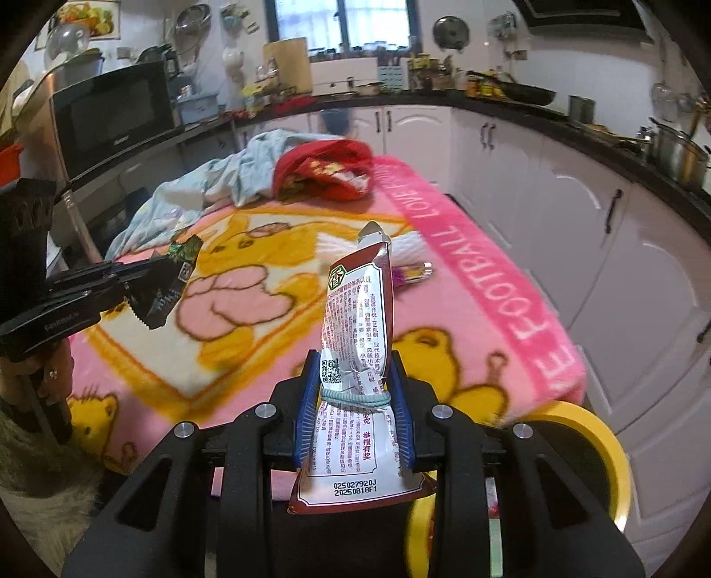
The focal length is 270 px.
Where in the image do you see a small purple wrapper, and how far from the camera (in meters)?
(413, 271), 0.333 meters

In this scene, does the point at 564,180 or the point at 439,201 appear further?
the point at 564,180

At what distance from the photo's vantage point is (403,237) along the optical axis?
33.0cm

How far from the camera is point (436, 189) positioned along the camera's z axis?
55.1 centimetres

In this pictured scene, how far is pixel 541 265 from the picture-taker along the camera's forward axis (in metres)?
0.823

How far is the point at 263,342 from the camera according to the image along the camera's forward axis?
0.926 ft

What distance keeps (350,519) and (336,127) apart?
1567 millimetres

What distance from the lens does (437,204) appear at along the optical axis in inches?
19.42

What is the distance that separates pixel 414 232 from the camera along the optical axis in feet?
1.080

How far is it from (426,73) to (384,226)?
1.816 m

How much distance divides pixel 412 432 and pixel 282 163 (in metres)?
0.561

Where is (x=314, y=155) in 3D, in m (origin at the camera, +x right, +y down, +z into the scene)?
(-0.076, -0.268, 0.487)

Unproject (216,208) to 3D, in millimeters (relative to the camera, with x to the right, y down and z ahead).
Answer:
(-331, -203, 582)

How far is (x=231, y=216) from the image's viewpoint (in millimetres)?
546

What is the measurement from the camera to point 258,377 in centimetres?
24.9

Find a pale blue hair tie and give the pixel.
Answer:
[356, 397]

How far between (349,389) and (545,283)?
0.991 m

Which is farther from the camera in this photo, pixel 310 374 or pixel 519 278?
pixel 519 278

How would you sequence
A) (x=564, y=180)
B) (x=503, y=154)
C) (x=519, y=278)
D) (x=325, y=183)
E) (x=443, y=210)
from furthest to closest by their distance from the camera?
1. (x=503, y=154)
2. (x=564, y=180)
3. (x=325, y=183)
4. (x=443, y=210)
5. (x=519, y=278)
